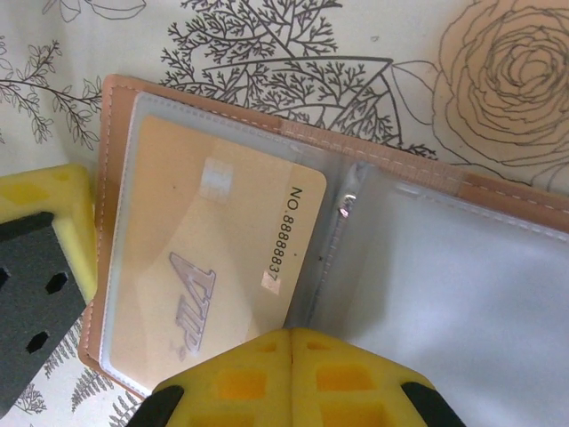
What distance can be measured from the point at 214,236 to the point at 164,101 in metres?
0.04

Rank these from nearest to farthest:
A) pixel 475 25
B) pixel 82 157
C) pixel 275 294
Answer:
1. pixel 475 25
2. pixel 275 294
3. pixel 82 157

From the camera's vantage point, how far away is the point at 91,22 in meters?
0.11

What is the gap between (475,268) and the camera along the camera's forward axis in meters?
0.08

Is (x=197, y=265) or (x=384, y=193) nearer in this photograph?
(x=384, y=193)

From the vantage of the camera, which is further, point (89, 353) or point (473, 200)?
point (89, 353)

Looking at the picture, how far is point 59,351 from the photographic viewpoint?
0.462 ft

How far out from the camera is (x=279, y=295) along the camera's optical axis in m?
0.10

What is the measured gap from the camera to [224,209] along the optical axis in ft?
0.32

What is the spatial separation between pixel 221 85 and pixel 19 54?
0.08 metres

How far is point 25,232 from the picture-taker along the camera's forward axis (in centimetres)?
7.6

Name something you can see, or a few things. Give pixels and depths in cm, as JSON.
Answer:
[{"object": "card holder", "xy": [444, 285], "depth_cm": 8.1}, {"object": "credit card", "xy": [213, 258], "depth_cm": 10.1}]

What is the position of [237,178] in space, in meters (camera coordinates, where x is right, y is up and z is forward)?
(-0.013, 0.009, 0.093)

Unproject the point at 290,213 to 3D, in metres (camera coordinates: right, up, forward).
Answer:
(0.001, 0.000, 0.089)

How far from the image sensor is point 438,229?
0.260ft

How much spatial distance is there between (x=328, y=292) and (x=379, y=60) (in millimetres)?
59

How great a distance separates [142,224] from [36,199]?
0.095ft

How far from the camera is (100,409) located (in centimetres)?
13.8
